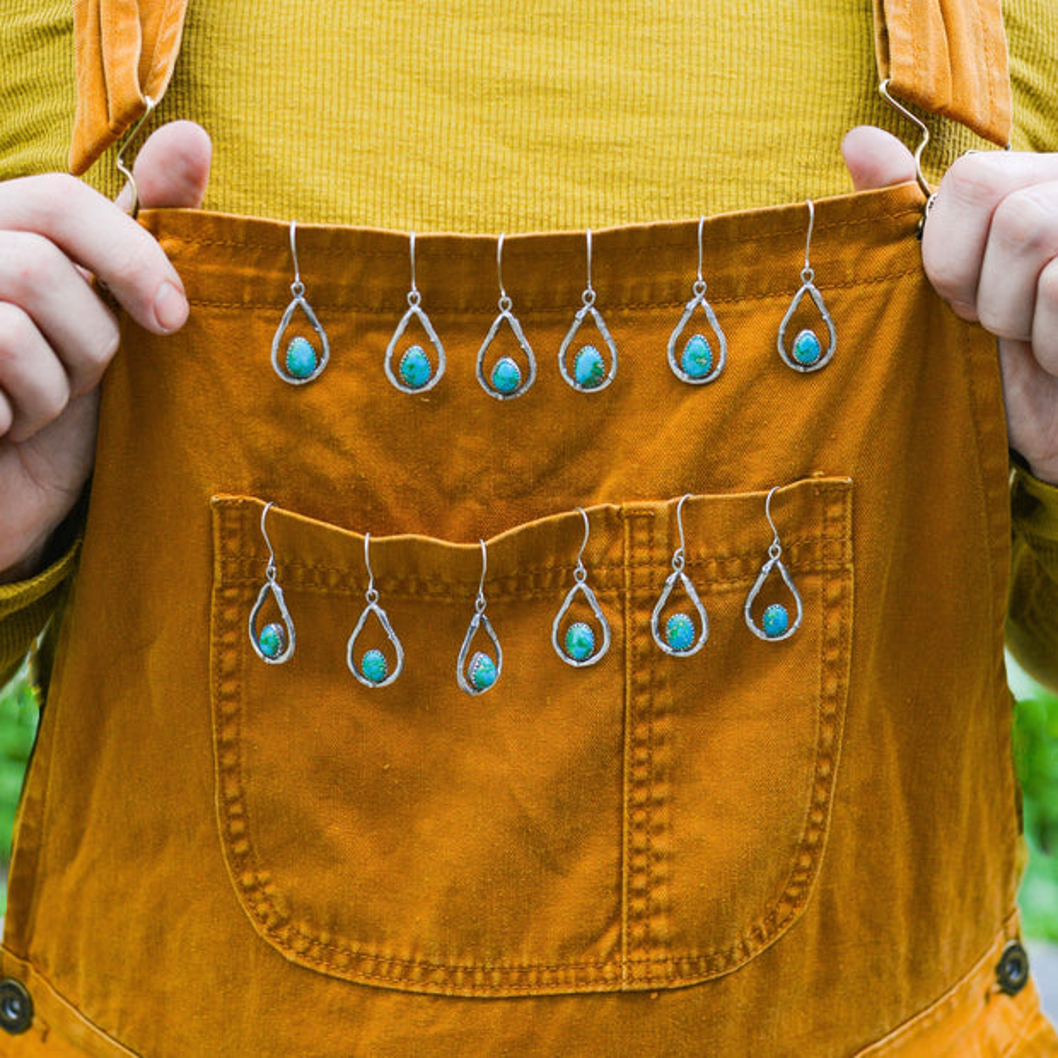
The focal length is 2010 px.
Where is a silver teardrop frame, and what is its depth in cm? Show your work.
Pixel: (715, 333)
Edges: (697, 284), (697, 384)
Size in pixels = 384 - 284 = 100 px
Physical size ≈ 3.0 cm
Depth = focal length * physical size / size in pixels = 2010 * 3.0 / 100 = 60.3 cm
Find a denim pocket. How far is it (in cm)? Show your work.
Pixel: (529, 760)
Edges: (217, 785), (842, 714)
Size in pixels = sqrt((842 - 217)^2 + (785 - 714)^2) = 629 px
Physical size ≈ 18.8 cm
Depth = focal length * physical size / size in pixels = 2010 * 18.8 / 629 = 60.1 cm
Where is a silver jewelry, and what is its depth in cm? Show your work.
Pixel: (806, 337)
Edges: (806, 371), (809, 198)
Size in pixels = sqrt((809 - 806)^2 + (371 - 198)^2) = 173 px
Physical size ≈ 5.1 cm
Depth = focal length * physical size / size in pixels = 2010 * 5.1 / 173 = 59.3 cm
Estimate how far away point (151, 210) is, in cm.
59.2
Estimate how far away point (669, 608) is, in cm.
59.6
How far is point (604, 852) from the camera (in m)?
0.601
